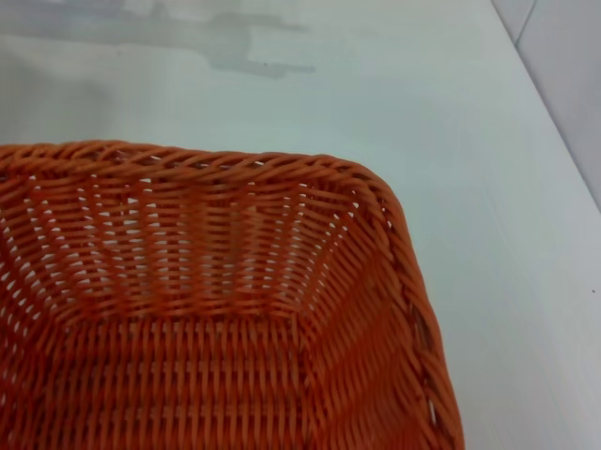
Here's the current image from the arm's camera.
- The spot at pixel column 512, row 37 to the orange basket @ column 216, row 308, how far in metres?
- around 0.437 m
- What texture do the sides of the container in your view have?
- a woven wicker texture
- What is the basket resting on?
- a smooth white surface
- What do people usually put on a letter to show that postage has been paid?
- a stamp
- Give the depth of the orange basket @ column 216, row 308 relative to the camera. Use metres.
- around 0.310 m
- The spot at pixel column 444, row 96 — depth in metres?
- around 0.497 m
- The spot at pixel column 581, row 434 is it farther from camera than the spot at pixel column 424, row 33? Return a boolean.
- false
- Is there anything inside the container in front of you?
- No, it looks empty in the part that can be seen.
